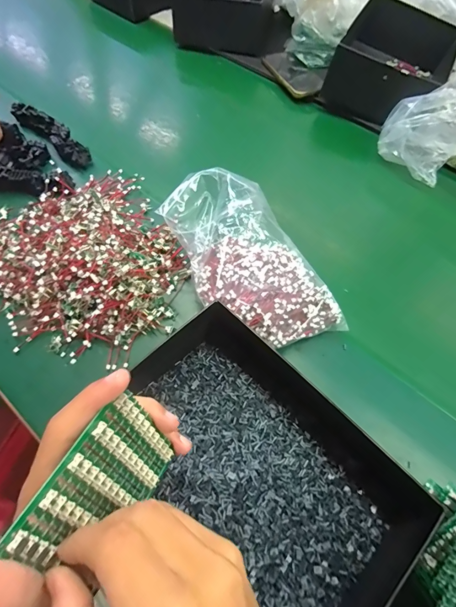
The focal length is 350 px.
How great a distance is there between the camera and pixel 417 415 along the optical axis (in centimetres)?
42.0

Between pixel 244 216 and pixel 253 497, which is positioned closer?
pixel 253 497

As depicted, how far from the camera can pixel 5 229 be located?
0.46 metres

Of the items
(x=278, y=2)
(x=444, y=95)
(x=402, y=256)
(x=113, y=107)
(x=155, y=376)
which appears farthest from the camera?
(x=113, y=107)

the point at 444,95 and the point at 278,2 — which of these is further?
the point at 278,2

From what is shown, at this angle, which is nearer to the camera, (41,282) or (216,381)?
(216,381)

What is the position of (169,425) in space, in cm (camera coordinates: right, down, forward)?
(-3.7, 7.8, 22.1)

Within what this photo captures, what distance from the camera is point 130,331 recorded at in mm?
395

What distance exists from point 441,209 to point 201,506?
89.9 centimetres

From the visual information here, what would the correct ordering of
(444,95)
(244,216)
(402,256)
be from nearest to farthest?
(244,216), (444,95), (402,256)

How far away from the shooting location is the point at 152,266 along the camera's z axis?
408mm

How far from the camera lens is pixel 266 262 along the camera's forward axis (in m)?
0.39

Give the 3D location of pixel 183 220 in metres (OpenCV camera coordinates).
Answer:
(-0.052, -0.097, 0.403)

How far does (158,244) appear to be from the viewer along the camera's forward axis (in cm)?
44.1

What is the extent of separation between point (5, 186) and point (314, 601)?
1.908ft

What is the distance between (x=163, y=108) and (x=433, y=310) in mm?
1007

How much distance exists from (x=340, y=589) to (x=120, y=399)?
0.22 metres

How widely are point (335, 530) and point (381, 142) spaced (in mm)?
542

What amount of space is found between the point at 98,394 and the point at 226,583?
0.332 feet

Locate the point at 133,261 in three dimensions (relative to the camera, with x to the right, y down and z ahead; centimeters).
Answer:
(-10.8, -4.8, 39.7)

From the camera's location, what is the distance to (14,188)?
48.4 centimetres

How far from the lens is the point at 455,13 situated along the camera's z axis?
2.167 ft

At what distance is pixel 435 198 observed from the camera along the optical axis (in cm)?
86.3
